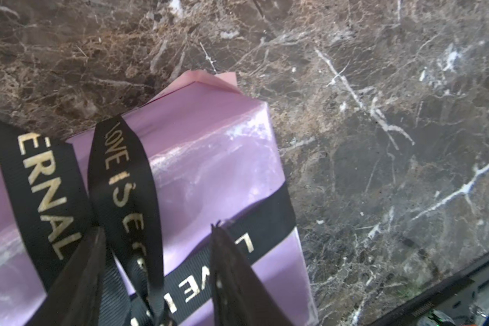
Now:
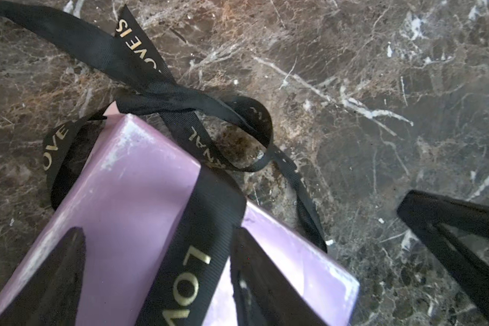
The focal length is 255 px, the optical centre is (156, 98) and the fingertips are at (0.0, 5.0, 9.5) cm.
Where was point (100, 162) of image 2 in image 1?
[226, 128]
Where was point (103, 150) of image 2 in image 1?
[229, 119]
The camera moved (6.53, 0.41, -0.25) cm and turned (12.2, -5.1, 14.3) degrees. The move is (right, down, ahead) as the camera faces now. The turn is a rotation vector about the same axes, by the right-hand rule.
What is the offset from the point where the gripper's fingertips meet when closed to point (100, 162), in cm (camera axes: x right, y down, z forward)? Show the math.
Same point in image 1: (226, 128)
Lens distortion: small
Corrected for the turn = (226, 128) rotated by (-12.2, 5.1, -14.3) degrees = (267, 164)
Shift in x = 267 − 100 = 167 px
Pixels from centre = 267 − 156 = 111 px
Depth = (focal length × move right − pixels from centre × move ahead) / shift = (255 × 6.53 − 111 × (-0.25)) / 167 = (1665.15 − (-27.75)) / 167 = 1692.9 / 167 = 10.1 cm
Right of the camera ≈ -2.2 cm
Down from the camera ≈ 2.4 cm
From the fingertips = (right, down, depth) − fingertips = (-2.2, 2.4, 10.1) − (0.0, 5.0, 9.5) = (-2.2, -2.6, 0.6) cm
Between the fingers? no
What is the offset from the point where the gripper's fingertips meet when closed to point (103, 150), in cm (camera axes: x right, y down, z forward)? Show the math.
Same point in image 1: (229, 119)
Lens distortion: small
Corrected for the turn = (229, 119) rotated by (-12.2, 5.1, -14.3) degrees = (267, 153)
Shift in x = 267 − 103 = 164 px
Pixels from centre = 267 − 156 = 111 px
Depth = (focal length × move right − pixels from centre × move ahead) / shift = (255 × 6.53 − 111 × (-0.25)) / 164 = (1665.15 − (-27.75)) / 164 = 1692.9 / 164 = 10.3 cm
Right of the camera = (x − centre x) × depth / focal length = (103 − 156) × 10.3 / 255 = -2.1 cm
Down from the camera = (y − centre y) × depth / focal length = (150 − 98) × 10.3 / 255 = 2.1 cm
From the fingertips = (right, down, depth) − fingertips = (-2.1, 2.1, 10.3) − (0.0, 5.0, 9.5) = (-2.1, -2.9, 0.8) cm
Between the fingers? no
